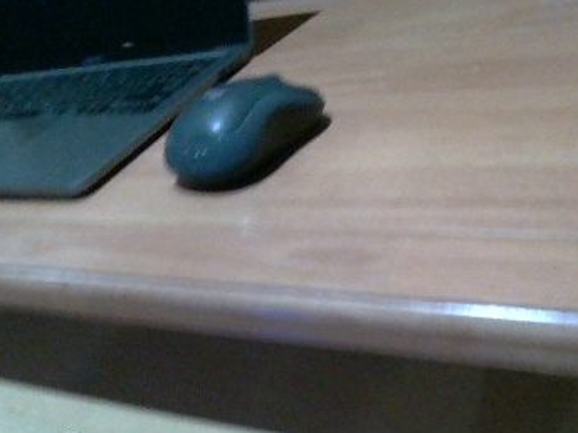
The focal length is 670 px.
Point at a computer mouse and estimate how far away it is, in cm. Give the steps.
Pixel: (236, 135)
Edge pixels: (178, 181), (293, 86)
Apparent size = sqrt((293 - 178)^2 + (181 - 86)^2) = 149 px
Physical size: about 7.7 cm
Depth = focal length * physical size / apparent size = 670 * 7.7 / 149 = 34.6 cm
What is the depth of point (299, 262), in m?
0.262
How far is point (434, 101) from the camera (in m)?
0.370
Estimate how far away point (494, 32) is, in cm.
45.2
